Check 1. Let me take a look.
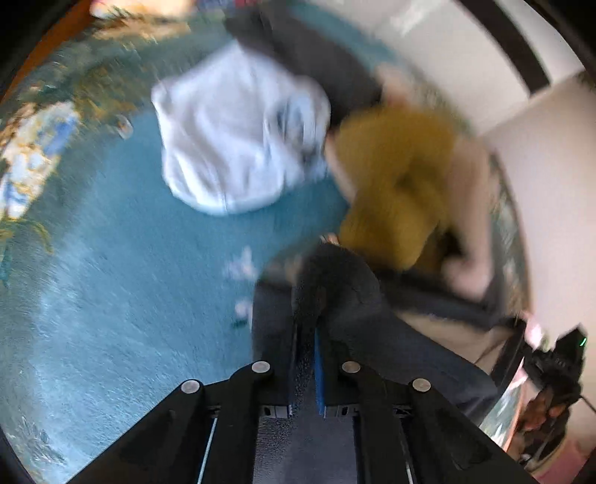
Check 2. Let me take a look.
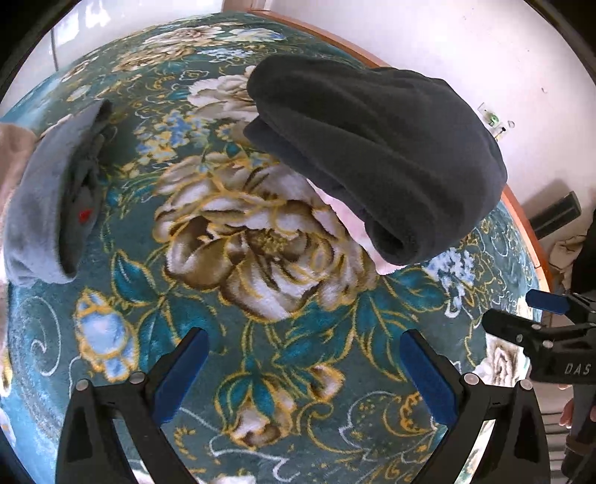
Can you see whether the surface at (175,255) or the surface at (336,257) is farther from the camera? surface at (336,257)
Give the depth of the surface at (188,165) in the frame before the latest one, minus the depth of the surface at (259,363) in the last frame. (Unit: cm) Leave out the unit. 3.5
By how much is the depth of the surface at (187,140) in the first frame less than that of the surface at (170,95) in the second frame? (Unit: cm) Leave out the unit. 4.2
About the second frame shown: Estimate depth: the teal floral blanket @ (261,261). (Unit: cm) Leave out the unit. 19.5
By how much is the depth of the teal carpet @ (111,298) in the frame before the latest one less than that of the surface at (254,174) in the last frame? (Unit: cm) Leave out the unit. 6.4
